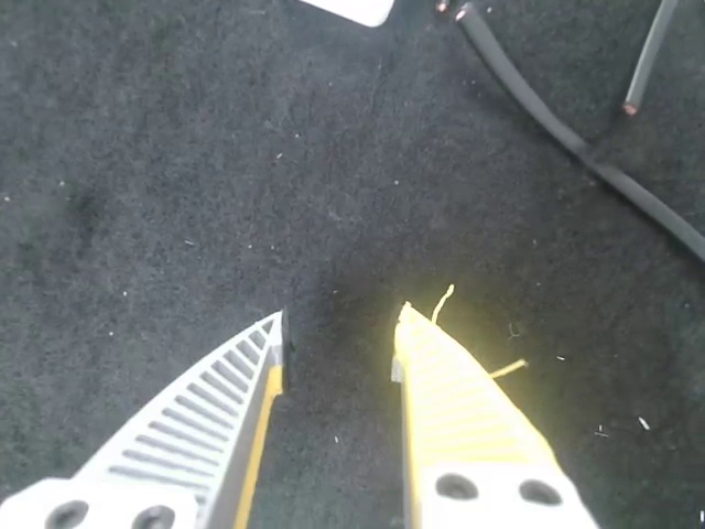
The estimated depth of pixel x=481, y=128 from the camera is 0.135 m.
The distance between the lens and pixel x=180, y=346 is 0.143 m.
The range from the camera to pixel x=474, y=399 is 0.097 m.
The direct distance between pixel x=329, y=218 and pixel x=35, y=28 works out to 0.091 m.
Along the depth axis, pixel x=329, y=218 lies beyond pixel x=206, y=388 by 0.043 m.
